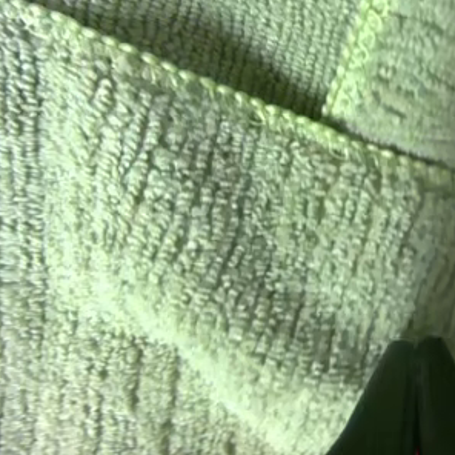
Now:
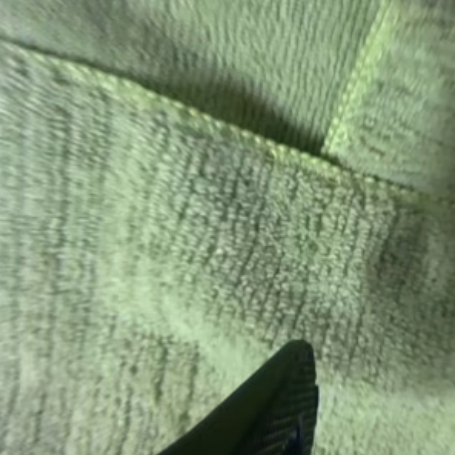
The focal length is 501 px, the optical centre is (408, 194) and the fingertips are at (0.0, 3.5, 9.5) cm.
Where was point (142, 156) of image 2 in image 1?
[80, 118]
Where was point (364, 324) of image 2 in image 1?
[376, 330]
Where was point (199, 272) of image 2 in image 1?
[165, 272]
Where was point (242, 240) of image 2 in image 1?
[221, 230]
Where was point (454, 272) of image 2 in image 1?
out of view
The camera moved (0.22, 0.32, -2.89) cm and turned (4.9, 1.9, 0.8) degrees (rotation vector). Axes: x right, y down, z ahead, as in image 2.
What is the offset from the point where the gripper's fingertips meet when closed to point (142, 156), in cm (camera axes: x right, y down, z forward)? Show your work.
Match in image 1: (80, 118)
Lens distortion: small
Corrected for the turn = (80, 118) rotated by (-4.9, -1.9, -0.8) degrees = (58, 165)
Disparity in x = 58 - 142 = -84 px
Pixels from centre = 58 - 408 = -350 px
Depth = (focal length * move right - pixels from centre * move ahead) / disparity = (501 * 0.22 - (-350) * (-2.89)) / (-84) = (110.22 - 1011.5) / (-84) = -901.28 / (-84) = 10.7 cm
Right of the camera = (x - centre x) * depth / focal length = (142 - 408) * 10.7 / 501 = -5.7 cm
Down from the camera = (y - centre y) * depth / focal length = (156 - 194) * 10.7 / 501 = -0.8 cm
From the fingertips = (right, down, depth) - fingertips = (-5.7, -0.8, 10.7) - (0.0, 3.5, 9.5) = (-5.7, -4.3, 1.2) cm
Would closing now pinch that exact spot? no
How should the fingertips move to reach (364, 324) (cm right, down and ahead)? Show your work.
Match in image 1: (376, 330)
Lens distortion: small
Corrected for the turn = (376, 330) rotated by (-4.9, -1.9, -0.8) degrees = (360, 378)
Disparity in y = 378 - 324 = 54 px
Pixels from centre = 378 - 194 = 184 px
Depth = (focal length * move down - pixels from centre * move ahead) / disparity = (501 * 0.32 - 184 * (-2.89)) / 54 = (160.32 - (-531.76)) / 54 = 692.08 / 54 = 12.8 cm
Right of the camera = (x - centre x) * depth / focal length = (364 - 408) * 12.8 / 501 = -1.1 cm
Down from the camera = (y - centre y) * depth / focal length = (324 - 194) * 12.8 / 501 = 3.3 cm
From the fingertips = (right, down, depth) - fingertips = (-1.1, 3.3, 12.8) - (0.0, 3.5, 9.5) = (-1.1, -0.2, 3.3) cm
Would closing now pinch that exact spot? no
